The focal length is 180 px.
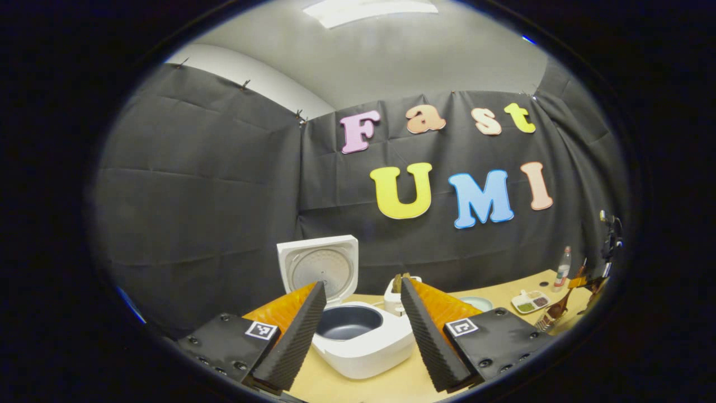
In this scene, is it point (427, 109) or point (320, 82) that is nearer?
point (427, 109)

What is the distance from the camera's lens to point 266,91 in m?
1.543

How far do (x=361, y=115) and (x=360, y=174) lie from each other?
52.8 cm

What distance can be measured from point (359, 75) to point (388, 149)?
6.772ft

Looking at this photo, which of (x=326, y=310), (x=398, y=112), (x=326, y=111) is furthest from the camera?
(x=326, y=111)

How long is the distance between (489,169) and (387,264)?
32.26 inches

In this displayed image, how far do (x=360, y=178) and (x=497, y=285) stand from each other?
1058 millimetres

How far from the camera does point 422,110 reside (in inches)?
37.41

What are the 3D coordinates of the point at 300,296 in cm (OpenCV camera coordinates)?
(-4.4, 8.0, 11.4)

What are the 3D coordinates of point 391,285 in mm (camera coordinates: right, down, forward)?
(132, 367, 641)

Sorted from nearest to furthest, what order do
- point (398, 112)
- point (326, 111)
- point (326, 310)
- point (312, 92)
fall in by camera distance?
point (326, 310) < point (398, 112) < point (312, 92) < point (326, 111)

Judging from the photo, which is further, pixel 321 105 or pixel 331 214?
pixel 321 105

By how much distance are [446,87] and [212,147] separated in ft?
9.509

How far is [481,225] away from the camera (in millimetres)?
747

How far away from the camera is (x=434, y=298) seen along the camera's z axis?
0.103 m

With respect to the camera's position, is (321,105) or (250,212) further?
(321,105)

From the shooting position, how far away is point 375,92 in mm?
2354

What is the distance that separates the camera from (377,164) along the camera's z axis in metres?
1.035

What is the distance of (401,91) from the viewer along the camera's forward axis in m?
2.229

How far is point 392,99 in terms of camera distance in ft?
3.484

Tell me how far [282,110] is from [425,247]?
151.2 centimetres

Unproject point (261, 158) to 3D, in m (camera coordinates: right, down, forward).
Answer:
(-0.605, -0.327, 0.959)

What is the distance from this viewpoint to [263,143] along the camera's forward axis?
38.57 inches
